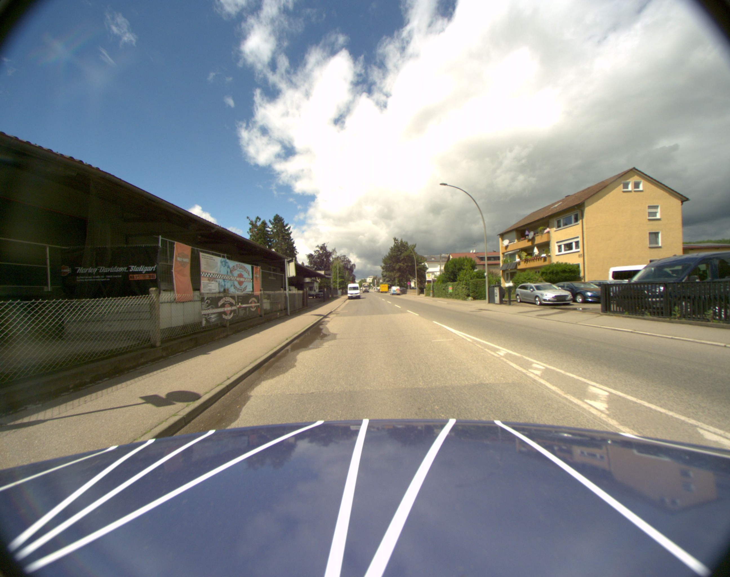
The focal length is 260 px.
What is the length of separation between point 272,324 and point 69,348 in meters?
6.38

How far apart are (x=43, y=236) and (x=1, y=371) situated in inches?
225

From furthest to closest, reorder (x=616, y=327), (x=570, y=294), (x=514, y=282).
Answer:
(x=514, y=282) > (x=570, y=294) > (x=616, y=327)

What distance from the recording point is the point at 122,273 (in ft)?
22.3

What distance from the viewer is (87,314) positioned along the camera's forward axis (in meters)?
6.79

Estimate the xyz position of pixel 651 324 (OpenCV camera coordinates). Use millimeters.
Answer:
(10165, 1194, 9160)

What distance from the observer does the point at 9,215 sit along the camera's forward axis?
7261mm

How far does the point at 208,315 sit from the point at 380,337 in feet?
17.2

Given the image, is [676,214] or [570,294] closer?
[570,294]

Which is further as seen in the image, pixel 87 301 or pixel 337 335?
pixel 337 335

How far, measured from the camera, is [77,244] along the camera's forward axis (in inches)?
355

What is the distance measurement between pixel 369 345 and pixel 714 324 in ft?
33.7

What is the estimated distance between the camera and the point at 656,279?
1166 centimetres

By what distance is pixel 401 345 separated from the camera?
7469 mm

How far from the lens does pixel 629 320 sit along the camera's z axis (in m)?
9.90

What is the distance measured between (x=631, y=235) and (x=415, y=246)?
3547 cm

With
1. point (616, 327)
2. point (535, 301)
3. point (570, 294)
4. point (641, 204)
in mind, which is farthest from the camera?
point (641, 204)

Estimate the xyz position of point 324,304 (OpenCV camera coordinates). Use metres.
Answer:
(-4.51, 1.42, 27.82)

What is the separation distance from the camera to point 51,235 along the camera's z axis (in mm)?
8292

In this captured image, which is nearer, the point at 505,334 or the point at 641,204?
the point at 505,334

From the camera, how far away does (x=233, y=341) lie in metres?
8.11

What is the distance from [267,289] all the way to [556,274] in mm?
28964

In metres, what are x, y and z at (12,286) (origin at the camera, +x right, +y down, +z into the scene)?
(-10.10, -0.14, 7.32)
